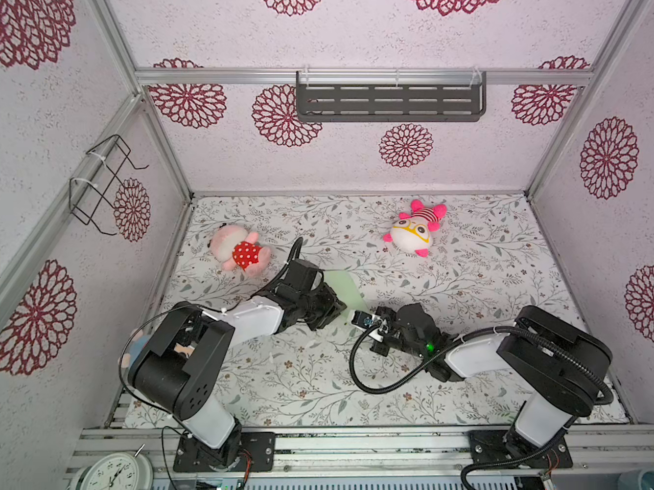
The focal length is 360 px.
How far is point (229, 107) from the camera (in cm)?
103.6
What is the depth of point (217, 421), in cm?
61.1
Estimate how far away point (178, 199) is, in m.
1.26
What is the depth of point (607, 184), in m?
0.94
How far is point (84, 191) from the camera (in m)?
0.74
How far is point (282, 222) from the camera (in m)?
1.16
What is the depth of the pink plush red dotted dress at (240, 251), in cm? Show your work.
Actual size ≈ 12.5 cm
Endpoints: (233, 272), (247, 230)
Size in the image = √((247 - 233)² + (272 - 230)²) = 44 px
Depth = focal length × actual size / size in the image = 360 × 12.5 / 44 = 102.3 cm
